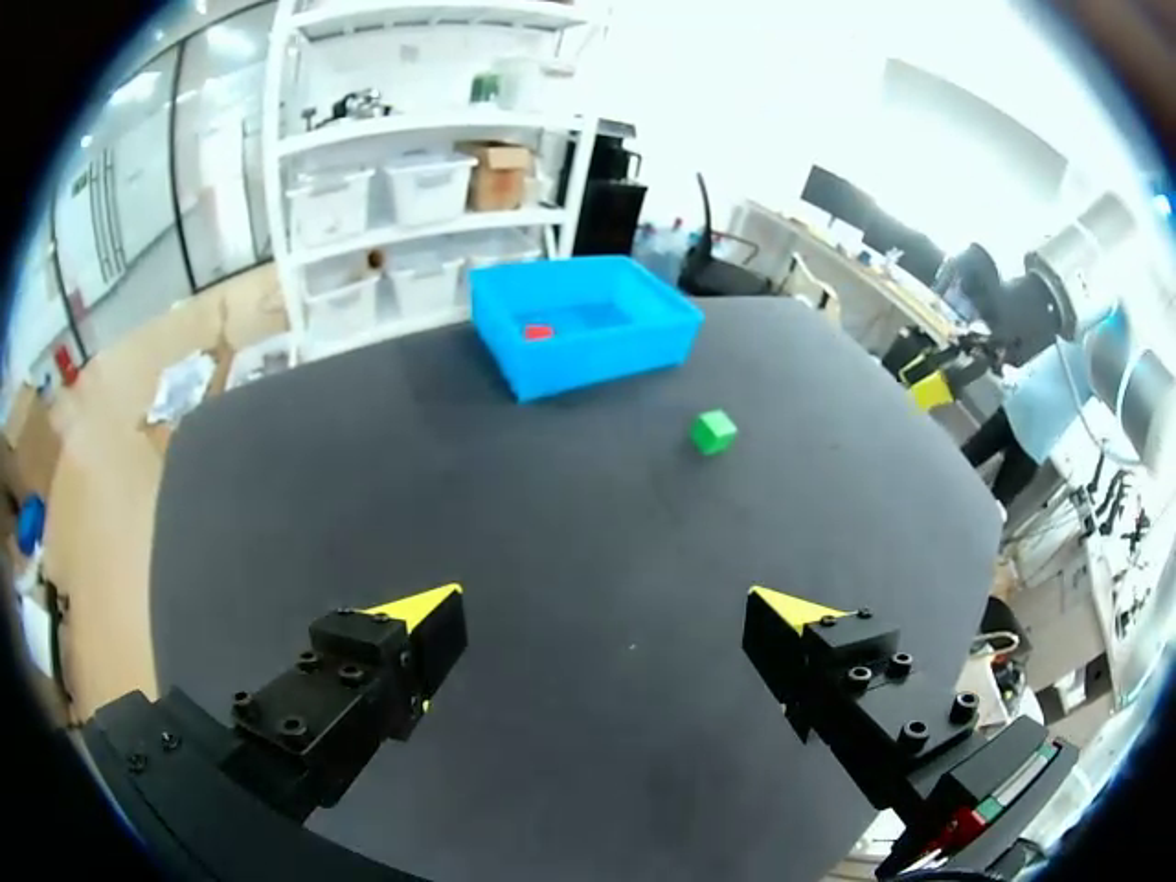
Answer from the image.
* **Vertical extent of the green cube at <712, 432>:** 2.8 centimetres
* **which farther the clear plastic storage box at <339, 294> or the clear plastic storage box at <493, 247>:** The clear plastic storage box at <493, 247>
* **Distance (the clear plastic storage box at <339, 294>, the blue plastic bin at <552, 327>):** 115.8 centimetres
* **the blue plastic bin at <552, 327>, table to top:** 7.1 centimetres
